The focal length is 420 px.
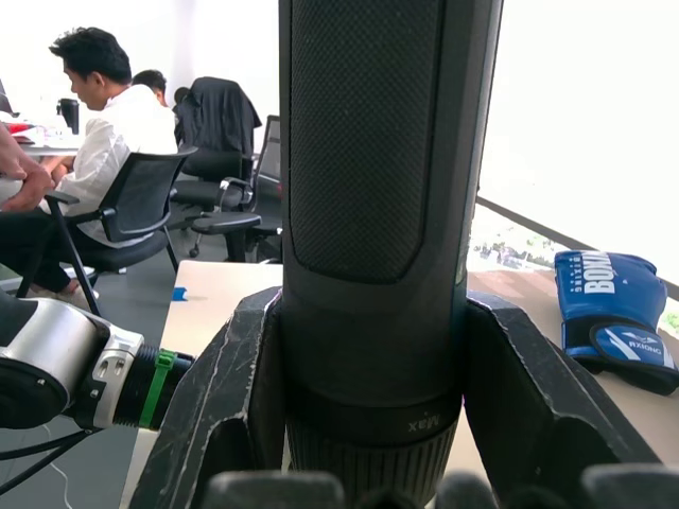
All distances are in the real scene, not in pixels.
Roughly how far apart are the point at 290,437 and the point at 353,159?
0.064 metres

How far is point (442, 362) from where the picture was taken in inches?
2.97

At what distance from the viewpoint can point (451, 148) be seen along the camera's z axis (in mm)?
61

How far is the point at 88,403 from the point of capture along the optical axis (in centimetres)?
26.2

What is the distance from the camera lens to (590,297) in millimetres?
622

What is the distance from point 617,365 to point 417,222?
1.918ft

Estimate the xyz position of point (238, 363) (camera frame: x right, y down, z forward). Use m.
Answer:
(-0.016, 0.017, 0.065)

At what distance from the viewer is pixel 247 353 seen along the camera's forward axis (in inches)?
2.62

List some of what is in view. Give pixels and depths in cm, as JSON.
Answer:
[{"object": "blue boxing glove", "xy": [615, 312], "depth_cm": 59.0}]

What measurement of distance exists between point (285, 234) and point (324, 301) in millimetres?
13

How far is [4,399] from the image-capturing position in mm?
238

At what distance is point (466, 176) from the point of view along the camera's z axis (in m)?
0.064

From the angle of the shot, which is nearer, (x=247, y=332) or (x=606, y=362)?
(x=247, y=332)

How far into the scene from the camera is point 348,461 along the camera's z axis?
0.263 ft

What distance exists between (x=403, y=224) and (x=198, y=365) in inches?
1.55

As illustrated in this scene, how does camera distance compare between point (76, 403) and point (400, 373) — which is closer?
point (400, 373)

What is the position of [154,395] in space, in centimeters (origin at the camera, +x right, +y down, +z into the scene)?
(-12.4, 9.5, 27.4)

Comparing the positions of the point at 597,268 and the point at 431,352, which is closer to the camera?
the point at 431,352
